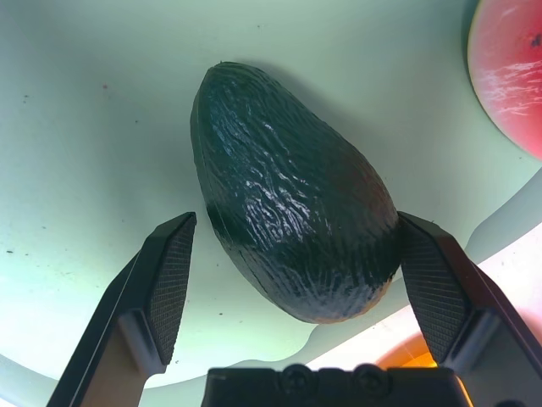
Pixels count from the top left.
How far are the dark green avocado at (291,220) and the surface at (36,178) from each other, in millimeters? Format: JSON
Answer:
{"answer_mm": 88}
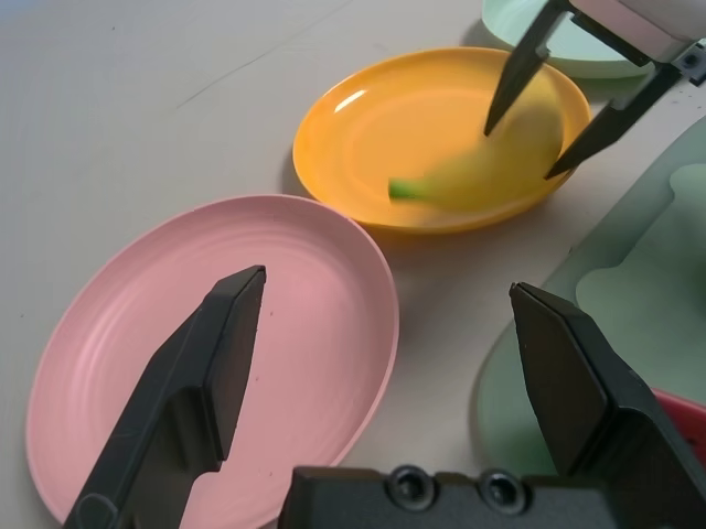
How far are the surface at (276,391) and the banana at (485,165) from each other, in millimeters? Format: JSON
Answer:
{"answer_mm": 189}
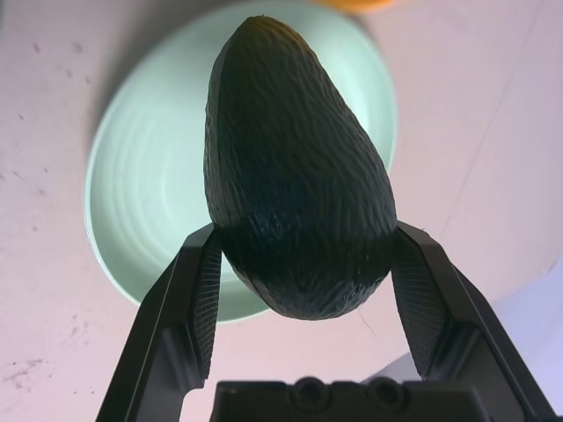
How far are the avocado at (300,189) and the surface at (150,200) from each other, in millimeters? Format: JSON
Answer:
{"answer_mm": 110}
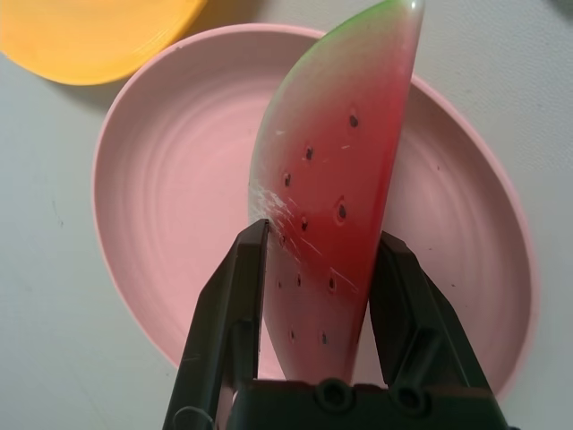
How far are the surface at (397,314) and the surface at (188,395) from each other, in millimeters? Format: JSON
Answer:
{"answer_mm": 54}
